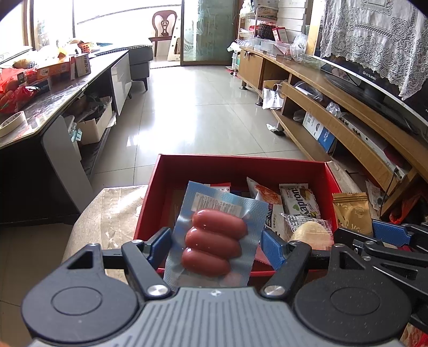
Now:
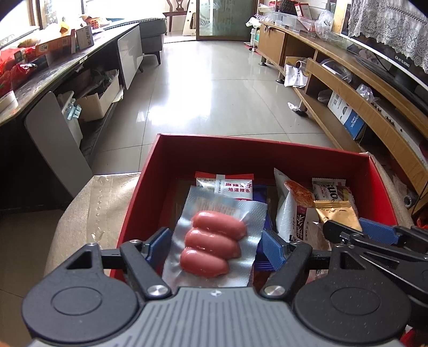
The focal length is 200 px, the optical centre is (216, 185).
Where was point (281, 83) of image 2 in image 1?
[260, 105]
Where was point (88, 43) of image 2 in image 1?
[85, 71]
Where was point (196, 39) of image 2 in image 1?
[180, 64]
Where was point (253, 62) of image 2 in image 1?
[234, 85]
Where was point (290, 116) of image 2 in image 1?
[268, 136]
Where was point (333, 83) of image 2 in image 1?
[305, 104]
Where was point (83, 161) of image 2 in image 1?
[86, 179]
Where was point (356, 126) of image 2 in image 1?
[328, 140]
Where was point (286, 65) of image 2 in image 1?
[264, 89]
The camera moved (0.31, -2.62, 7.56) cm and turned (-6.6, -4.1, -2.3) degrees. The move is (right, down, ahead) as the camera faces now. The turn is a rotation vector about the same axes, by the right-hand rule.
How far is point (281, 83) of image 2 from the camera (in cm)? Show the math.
Match in image 1: (260, 105)
Lens distortion: too large to triangulate
Estimated depth ≈ 114.0 cm
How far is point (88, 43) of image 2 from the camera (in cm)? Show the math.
Match in image 1: (85, 71)
Lens distortion: too large to triangulate
Estimated depth ≈ 44.6 cm
